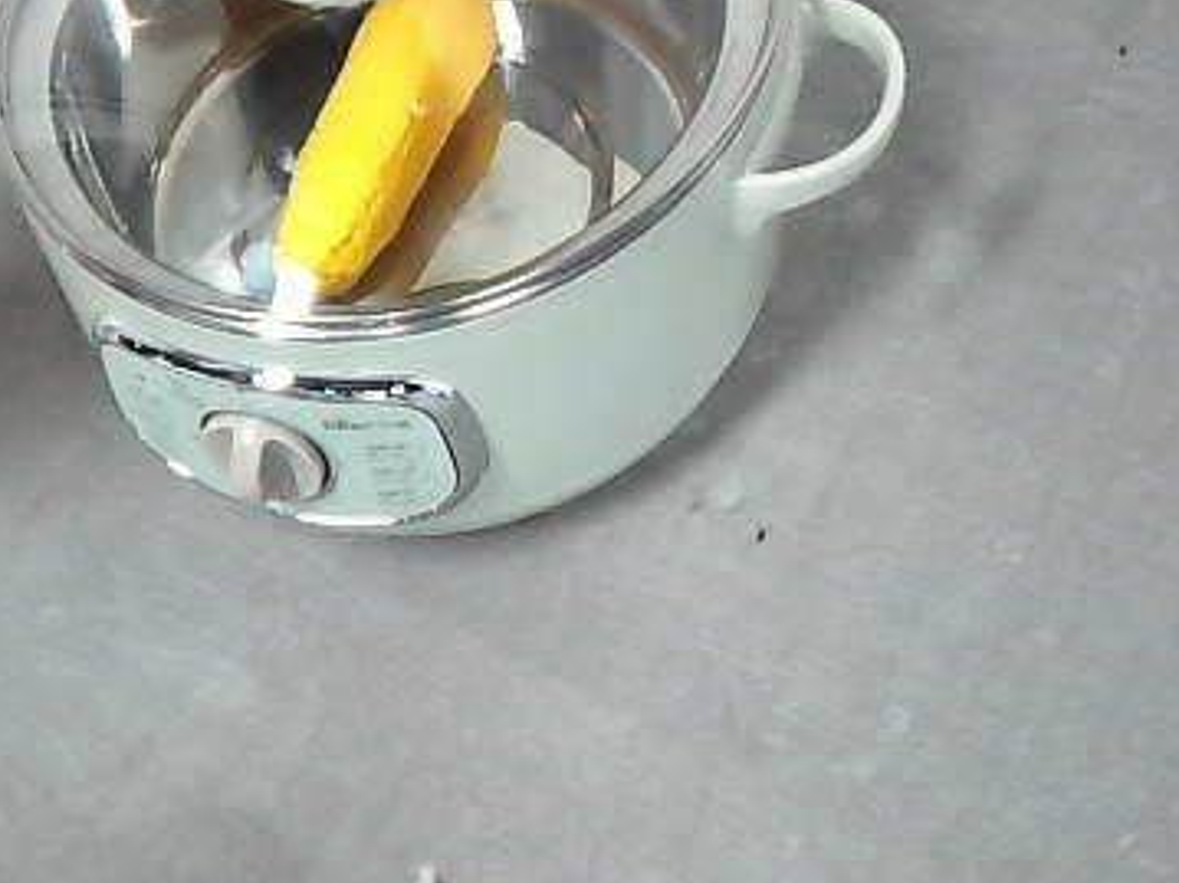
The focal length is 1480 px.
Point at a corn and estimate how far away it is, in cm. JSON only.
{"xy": [422, 50], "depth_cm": 47.9}
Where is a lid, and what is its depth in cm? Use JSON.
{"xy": [159, 90], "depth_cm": 51.1}
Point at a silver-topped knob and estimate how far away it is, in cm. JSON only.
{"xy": [267, 461], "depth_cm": 42.6}
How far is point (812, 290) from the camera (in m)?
0.534
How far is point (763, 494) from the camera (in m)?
0.506
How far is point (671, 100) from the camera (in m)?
0.467
